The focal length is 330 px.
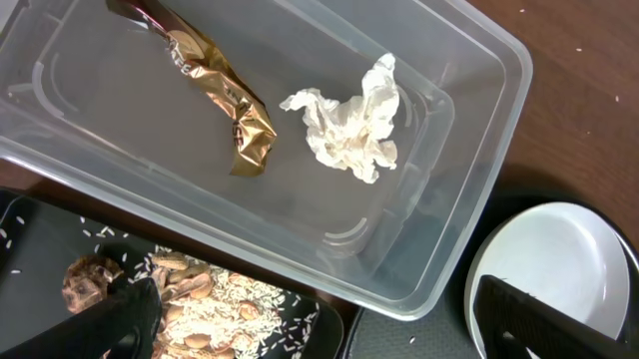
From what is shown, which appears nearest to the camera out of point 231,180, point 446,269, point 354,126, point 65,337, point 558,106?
point 65,337

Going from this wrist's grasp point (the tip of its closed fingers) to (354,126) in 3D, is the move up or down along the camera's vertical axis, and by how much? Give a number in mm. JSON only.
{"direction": "up", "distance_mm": 74}

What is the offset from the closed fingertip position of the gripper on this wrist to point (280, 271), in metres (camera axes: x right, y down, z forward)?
(-0.021, 0.016, 0.080)

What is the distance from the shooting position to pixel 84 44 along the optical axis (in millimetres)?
238

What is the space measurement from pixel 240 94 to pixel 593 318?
1.394 ft

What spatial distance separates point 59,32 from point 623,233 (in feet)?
1.830

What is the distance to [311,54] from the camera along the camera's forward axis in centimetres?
27.5

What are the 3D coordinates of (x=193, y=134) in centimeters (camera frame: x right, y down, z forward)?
(-10.0, -3.7, 25.6)

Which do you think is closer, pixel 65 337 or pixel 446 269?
pixel 65 337

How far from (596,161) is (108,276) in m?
0.484

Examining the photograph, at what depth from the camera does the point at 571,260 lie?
13.41 inches

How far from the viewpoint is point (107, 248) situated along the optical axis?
0.246m

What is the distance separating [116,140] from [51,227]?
80 millimetres

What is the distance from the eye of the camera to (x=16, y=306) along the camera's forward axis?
23.5cm

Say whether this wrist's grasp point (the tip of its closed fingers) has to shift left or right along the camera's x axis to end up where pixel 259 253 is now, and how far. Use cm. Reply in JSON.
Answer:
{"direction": "left", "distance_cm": 3.2}

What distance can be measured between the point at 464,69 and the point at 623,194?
283 mm

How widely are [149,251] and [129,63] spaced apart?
14.6 centimetres

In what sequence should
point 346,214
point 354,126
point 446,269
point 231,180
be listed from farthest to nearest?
point 346,214 > point 231,180 > point 354,126 > point 446,269

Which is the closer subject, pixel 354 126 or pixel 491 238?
pixel 354 126

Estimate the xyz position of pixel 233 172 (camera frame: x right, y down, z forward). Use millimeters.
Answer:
(-67, -7, 251)

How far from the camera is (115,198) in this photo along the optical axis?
0.157 meters

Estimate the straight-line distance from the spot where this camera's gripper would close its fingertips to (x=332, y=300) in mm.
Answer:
209

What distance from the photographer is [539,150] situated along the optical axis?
0.335 meters

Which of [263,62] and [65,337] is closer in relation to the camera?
[65,337]

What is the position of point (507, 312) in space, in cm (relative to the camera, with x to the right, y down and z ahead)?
(4.7, 3.3, 8.0)

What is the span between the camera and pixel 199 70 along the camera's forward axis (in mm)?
226

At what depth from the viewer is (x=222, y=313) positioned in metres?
0.264
